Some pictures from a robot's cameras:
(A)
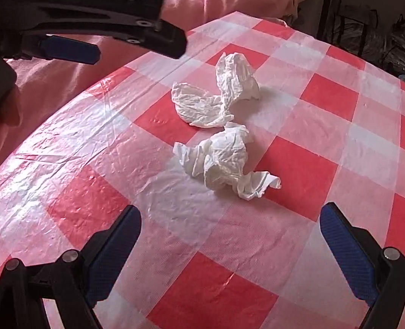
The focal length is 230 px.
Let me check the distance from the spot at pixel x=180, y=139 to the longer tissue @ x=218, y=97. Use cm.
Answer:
5.1cm
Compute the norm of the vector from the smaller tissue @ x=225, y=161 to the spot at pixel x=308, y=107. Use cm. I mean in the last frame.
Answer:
10.5cm
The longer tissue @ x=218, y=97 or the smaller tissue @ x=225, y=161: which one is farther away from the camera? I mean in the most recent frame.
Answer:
the longer tissue
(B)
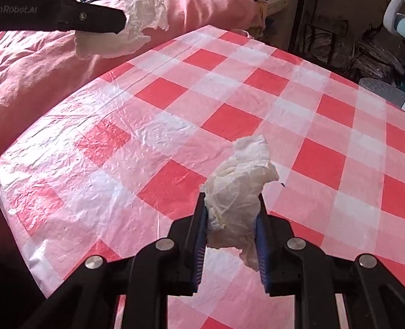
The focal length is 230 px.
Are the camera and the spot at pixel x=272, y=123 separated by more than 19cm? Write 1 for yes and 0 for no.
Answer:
1
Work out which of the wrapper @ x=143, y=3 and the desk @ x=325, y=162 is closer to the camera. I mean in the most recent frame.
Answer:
the wrapper
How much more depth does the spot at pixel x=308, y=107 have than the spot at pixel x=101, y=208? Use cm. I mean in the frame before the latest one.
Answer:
3.9cm
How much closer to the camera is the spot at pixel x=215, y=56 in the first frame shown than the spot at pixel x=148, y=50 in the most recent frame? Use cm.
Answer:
13.9cm
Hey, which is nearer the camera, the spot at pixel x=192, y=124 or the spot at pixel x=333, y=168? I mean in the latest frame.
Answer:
the spot at pixel x=333, y=168
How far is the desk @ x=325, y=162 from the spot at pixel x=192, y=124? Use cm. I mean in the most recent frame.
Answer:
15.6cm
